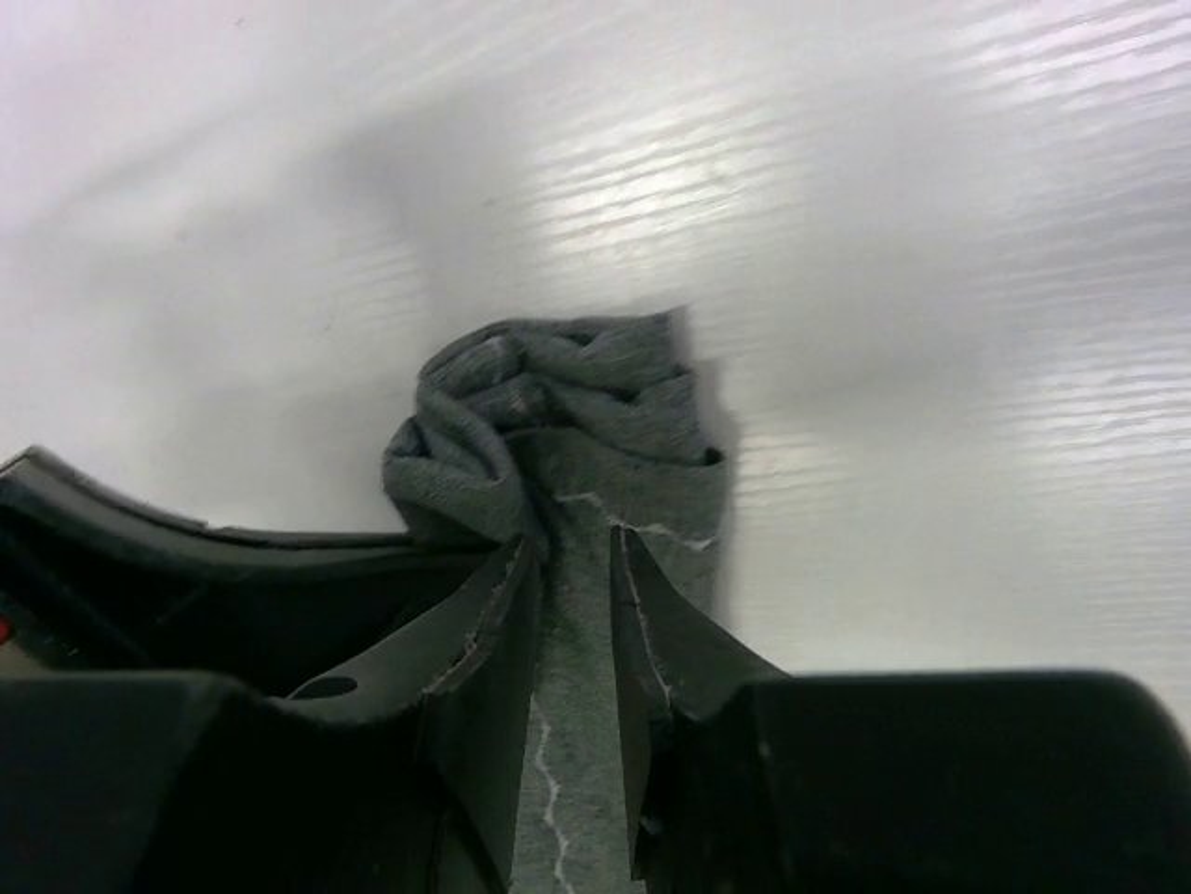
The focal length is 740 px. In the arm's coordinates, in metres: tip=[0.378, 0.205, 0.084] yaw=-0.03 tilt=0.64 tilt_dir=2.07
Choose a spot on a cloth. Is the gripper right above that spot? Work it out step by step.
Cloth: at (551, 429)
Where the gripper would land: (641, 473)
Gap right in the image: about -0.024 m
Gap up in the image: about 0.009 m
Image right, in the arm's axes = (cos(yaw), sin(yaw)) = (cos(-0.03), sin(-0.03)) = (1.000, -0.030)
Image up, in the arm's axes = (-sin(yaw), cos(yaw)) = (0.030, 1.000)
Move = gap right * image right + gap up * image up = -0.024 * (1.000, -0.030) + 0.009 * (0.030, 1.000) = (-0.024, 0.010) m
Target = tip + move = (0.378, 0.205) + (-0.024, 0.010) = (0.354, 0.215) m
Distance to move = sqrt((-0.024)^2 + 0.010^2) = 0.026 m
Lined up (within 0.02 m)? 0.026 >= 0.02, so no
